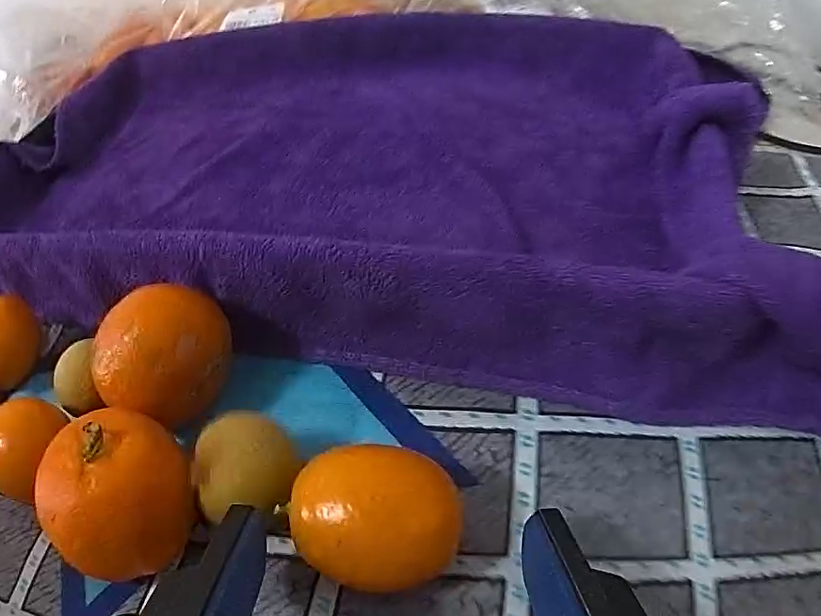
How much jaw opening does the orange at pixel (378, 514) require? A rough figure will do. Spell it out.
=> three centimetres
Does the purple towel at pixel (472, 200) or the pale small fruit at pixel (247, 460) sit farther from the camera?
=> the purple towel
